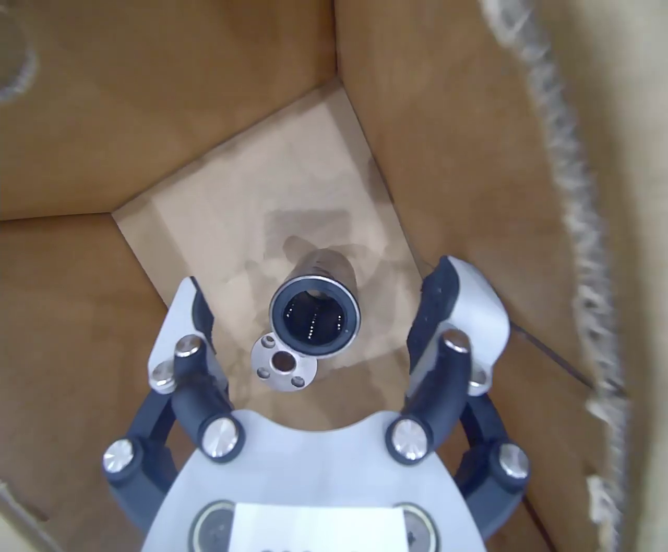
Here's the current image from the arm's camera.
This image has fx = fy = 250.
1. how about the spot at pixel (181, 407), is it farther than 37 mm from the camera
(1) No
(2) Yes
2
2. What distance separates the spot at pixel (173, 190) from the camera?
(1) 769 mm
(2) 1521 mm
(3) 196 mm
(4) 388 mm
3
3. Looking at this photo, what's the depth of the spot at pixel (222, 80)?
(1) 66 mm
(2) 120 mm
2
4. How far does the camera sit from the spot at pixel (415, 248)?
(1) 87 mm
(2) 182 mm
2
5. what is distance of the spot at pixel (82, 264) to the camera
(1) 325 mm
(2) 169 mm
2
